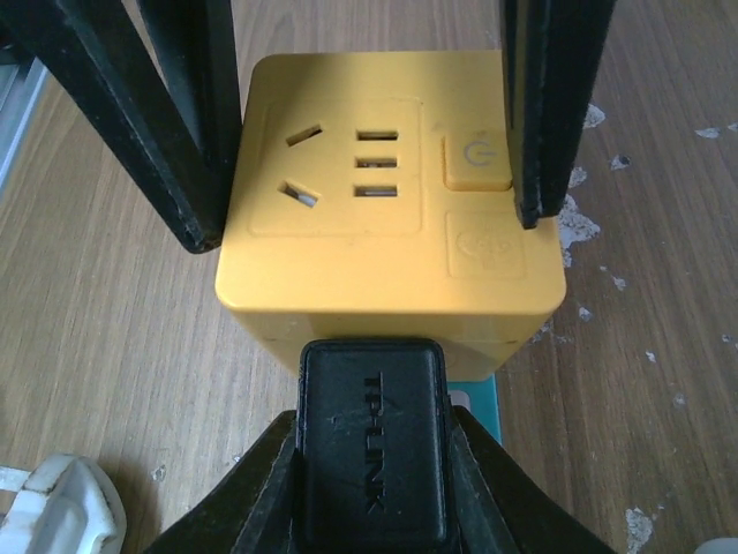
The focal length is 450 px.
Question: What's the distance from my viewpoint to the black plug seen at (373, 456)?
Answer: It's 7.5 cm away.

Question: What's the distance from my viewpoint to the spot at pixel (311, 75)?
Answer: It's 9.4 cm away.

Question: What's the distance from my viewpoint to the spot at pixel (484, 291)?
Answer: It's 7.3 cm away.

